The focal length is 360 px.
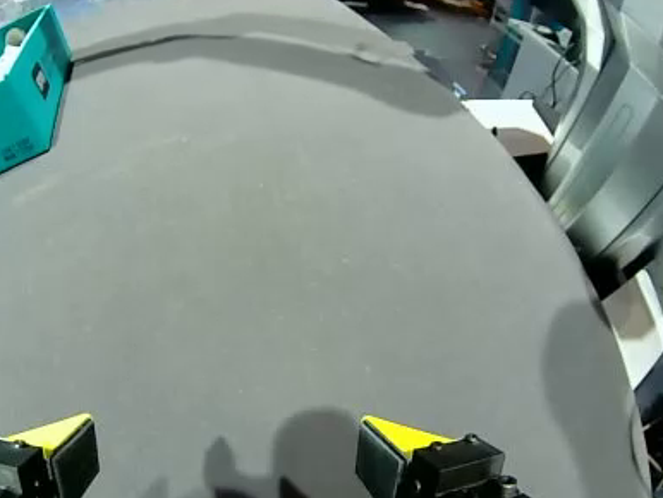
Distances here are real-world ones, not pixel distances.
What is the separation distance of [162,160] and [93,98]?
234 millimetres

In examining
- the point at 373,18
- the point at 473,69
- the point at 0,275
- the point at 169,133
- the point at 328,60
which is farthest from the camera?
the point at 373,18

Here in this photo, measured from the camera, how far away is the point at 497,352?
0.309 m

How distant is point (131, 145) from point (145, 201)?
0.356 feet

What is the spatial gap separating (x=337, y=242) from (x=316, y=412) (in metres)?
0.158

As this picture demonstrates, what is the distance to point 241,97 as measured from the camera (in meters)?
0.464

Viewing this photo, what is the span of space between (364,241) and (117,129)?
35.6cm

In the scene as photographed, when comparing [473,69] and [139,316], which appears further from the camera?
[473,69]

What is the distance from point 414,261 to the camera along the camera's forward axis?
34.8 cm

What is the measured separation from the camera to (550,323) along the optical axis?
33.4 centimetres

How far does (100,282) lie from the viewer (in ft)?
0.966

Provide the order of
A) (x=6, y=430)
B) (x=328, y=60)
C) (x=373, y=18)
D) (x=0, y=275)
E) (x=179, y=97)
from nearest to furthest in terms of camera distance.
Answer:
(x=6, y=430) < (x=0, y=275) < (x=179, y=97) < (x=328, y=60) < (x=373, y=18)

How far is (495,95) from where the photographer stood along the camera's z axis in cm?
204.3

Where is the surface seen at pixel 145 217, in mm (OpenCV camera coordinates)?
(-190, -37, 340)

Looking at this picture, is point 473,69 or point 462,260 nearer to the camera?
point 462,260

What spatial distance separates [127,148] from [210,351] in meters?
0.289

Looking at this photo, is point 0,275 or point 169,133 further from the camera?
point 169,133

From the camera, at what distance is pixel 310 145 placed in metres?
0.418

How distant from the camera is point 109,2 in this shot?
278.2 cm

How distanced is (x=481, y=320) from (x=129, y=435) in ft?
1.077

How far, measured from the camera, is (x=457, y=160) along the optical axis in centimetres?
43.9

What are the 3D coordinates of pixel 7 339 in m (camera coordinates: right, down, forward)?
(-0.315, 0.083, 0.245)

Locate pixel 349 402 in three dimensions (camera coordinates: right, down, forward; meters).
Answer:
(0.018, 0.120, 0.270)
